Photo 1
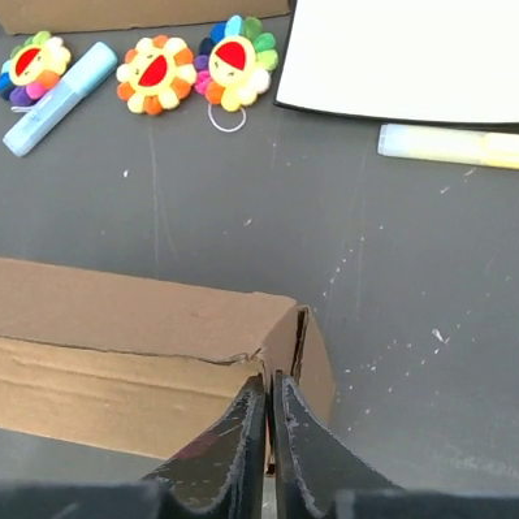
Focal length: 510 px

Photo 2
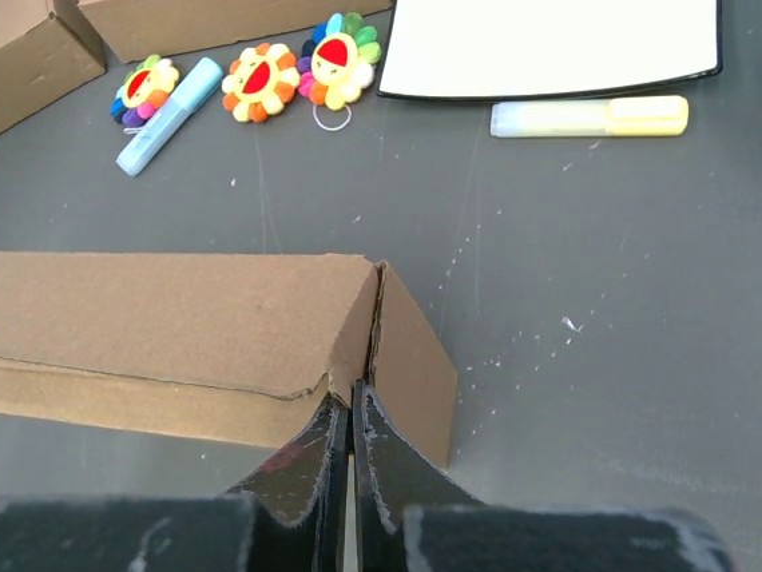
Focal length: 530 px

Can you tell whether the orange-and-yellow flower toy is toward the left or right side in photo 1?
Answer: left
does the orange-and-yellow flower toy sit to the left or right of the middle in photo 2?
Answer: left
